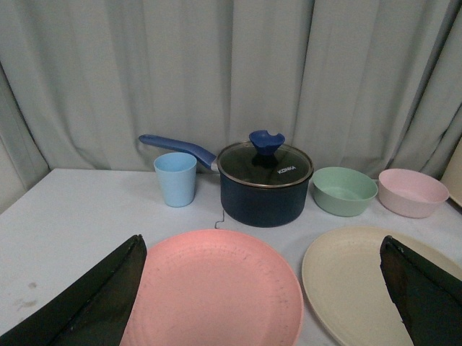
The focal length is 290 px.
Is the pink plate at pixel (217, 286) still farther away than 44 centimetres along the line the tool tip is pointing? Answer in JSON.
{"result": false}

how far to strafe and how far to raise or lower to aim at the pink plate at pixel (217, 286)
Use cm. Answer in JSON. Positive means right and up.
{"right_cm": -2.6, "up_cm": -25.5}

